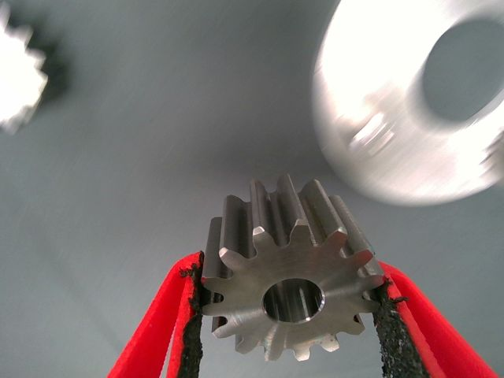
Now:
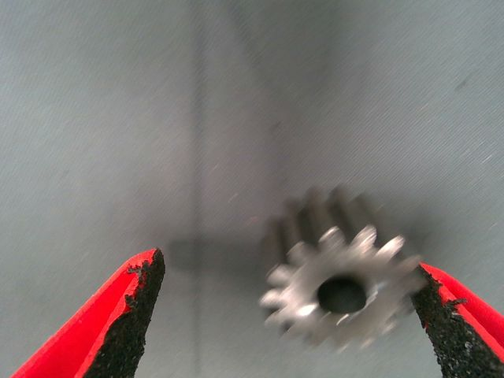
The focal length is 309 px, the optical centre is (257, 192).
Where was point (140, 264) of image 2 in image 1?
on the gripper
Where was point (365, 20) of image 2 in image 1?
out of view
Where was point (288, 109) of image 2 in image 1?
out of view
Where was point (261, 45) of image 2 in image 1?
out of view
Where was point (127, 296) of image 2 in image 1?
on the gripper
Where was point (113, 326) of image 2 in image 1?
on the gripper
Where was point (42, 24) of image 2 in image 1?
out of view
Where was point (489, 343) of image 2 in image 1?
on the gripper
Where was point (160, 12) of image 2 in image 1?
out of view
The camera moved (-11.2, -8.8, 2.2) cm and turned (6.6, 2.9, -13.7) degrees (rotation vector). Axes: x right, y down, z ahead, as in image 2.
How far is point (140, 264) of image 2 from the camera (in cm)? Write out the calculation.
Match in image 1: it moves with the camera, so can't triangulate
Depth by eye ≈ 8.3 cm
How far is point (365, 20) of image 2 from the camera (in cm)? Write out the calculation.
Match in image 1: out of view, so can't triangulate
Depth by eye ≈ 7.9 cm
